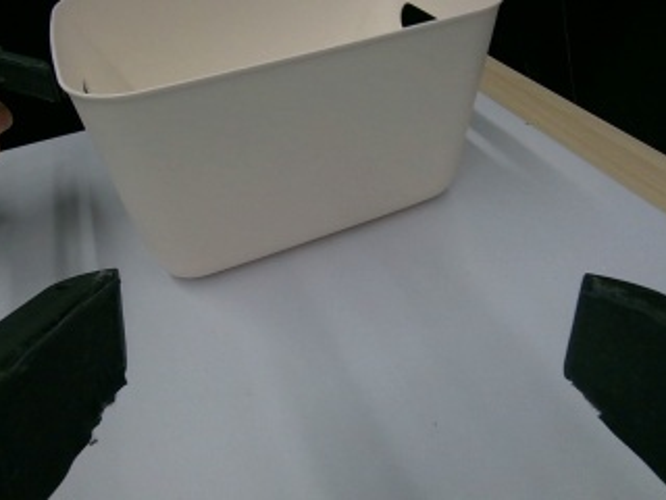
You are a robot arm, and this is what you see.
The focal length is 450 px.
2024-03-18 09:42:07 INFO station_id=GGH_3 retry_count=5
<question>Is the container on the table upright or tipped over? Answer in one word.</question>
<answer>Upright</answer>
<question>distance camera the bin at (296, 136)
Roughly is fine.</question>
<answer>26 cm.</answer>
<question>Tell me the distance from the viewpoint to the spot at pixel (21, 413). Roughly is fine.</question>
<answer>6 cm.</answer>
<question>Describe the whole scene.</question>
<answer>A cream-coloured plastic bin with cut-out handles stands on a white surface. Two dark gripper fingers reach in from the lower left and lower right, and part of another dark object shows at the upper left. A strip of light wood runs along the right side, with a dark background beyond it.</answer>
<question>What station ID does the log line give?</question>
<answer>GGH_3</answer>
